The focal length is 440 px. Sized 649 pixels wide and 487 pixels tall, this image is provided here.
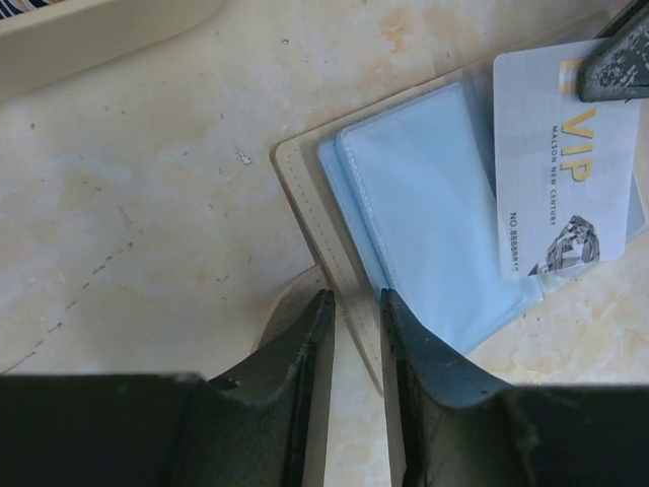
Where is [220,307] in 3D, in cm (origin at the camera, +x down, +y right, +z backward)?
(2.1, -3.3, -14.3)

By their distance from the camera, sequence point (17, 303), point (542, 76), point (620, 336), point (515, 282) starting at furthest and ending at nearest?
point (620, 336) > point (515, 282) > point (542, 76) > point (17, 303)

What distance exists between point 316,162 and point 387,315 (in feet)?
0.187

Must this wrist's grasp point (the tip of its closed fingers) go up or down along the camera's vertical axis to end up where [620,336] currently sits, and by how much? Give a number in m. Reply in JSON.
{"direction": "down", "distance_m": 0.027}

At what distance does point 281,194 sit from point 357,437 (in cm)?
9.5

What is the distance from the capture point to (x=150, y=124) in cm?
13.2

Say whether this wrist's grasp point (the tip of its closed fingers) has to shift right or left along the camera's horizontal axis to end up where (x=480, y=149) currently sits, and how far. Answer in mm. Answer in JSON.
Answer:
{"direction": "right", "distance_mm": 47}

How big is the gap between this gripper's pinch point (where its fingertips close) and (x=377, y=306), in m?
0.015

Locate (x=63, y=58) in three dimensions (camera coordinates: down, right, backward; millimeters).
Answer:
(-44, -62, -108)

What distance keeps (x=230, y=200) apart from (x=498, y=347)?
0.412 ft

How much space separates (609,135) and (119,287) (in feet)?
0.579

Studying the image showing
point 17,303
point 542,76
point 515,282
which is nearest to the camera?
point 17,303

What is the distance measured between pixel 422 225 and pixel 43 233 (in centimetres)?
11.7

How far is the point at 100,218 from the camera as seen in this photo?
5.14 inches

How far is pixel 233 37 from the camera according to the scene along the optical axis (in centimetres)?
13.8

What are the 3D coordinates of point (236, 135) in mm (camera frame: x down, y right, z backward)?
(-34, -27, -141)

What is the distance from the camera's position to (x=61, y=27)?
0.297 ft

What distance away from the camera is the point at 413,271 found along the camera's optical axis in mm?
156

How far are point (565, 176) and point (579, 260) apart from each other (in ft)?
0.127

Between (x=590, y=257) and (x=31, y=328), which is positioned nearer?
(x=31, y=328)

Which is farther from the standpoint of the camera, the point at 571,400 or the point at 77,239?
the point at 77,239

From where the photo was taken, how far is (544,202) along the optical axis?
0.163 meters

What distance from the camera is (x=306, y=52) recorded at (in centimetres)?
14.5

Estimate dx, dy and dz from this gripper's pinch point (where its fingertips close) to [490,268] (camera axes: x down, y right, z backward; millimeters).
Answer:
(-10, 54, -19)

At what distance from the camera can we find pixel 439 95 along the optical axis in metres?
0.153

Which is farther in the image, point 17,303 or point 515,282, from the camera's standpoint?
point 515,282

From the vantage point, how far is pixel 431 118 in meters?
0.152
